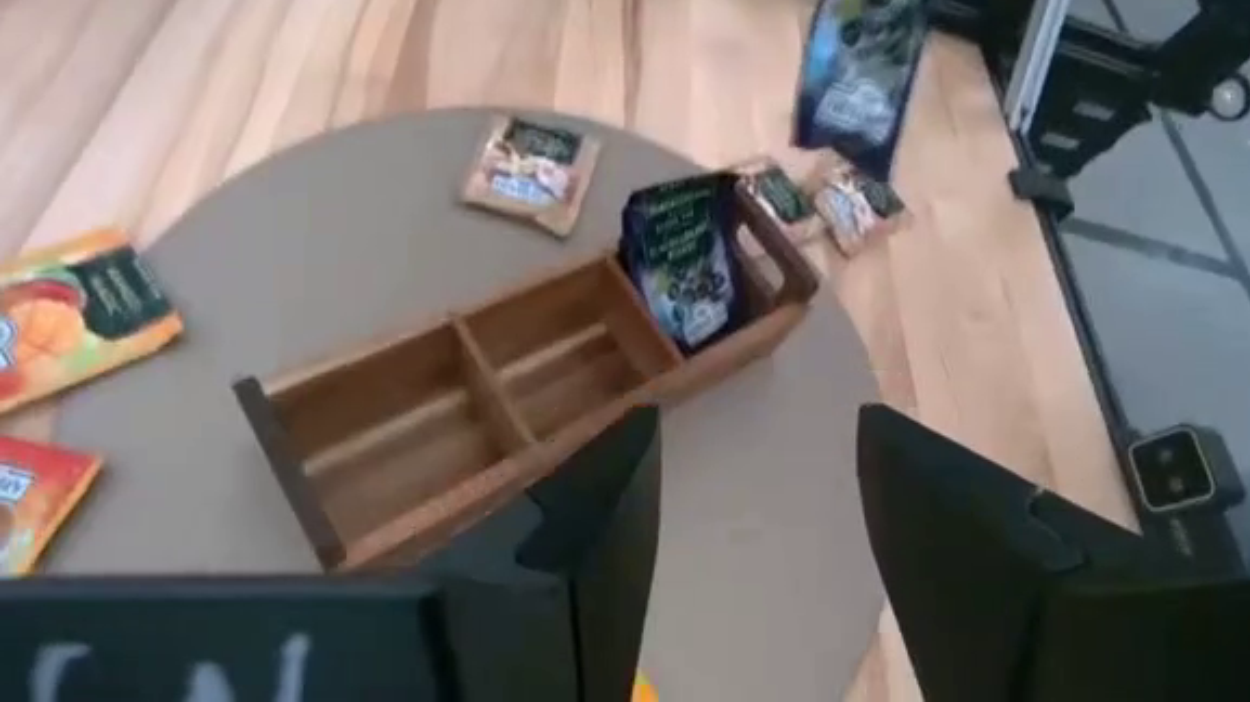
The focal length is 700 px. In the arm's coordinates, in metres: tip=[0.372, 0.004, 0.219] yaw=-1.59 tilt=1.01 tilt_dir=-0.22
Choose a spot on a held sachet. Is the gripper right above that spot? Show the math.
Held sachet: pixel (861, 42)
Where the gripper would land: (556, 676)
Error right in the picture ≈ 0.046 m
Error up in the picture ≈ 0.150 m
Picture right, in the arm's axes = (cos(yaw), sin(yaw)) = (cos(-1.59), sin(-1.59)) = (-0.019, -1.000)
Picture up, in the arm's axes = (-sin(yaw), cos(yaw)) = (1.000, -0.019)
Move = error right · picture right + error up · picture up = 0.046 · (-0.019, -1.000) + 0.150 · (1.000, -0.019) = (0.149, -0.049) m
New position = tip + move = (0.372, 0.004) + (0.149, -0.049) = (0.521, -0.045) m
Length of the move = √(0.149² + (-0.049)²) = 0.157 m
Lined up (within 0.02 m)? 0.157 ≥ 0.02, so no
